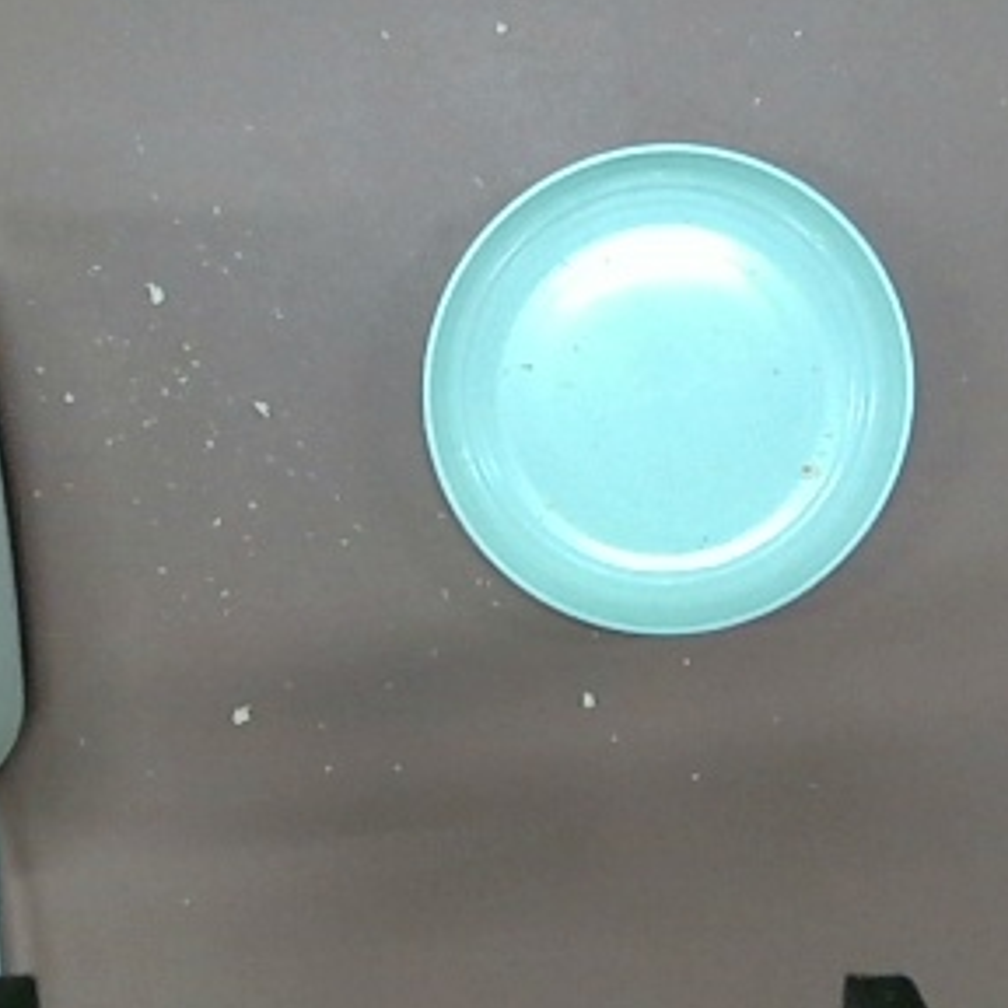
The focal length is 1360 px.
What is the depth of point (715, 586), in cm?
57.0
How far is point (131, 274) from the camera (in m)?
0.569
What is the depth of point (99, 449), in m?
0.579
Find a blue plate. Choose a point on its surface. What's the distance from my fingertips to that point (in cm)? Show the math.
Where the fingertips would meet: pixel (447, 1004), depth ≈ 16.4 cm
Blue plate: pixel (666, 390), depth ≈ 56.7 cm
Forward = object depth - fingertip depth = 56.7 - 16.4 = 40.3 cm
Right of the fingertips ≈ 6.6 cm
Down from the fingertips ≈ -10.4 cm
Distance = √(forward² + right² + down²) = √(40.3² + 6.6² + (-10.4)²) = 42.1 cm
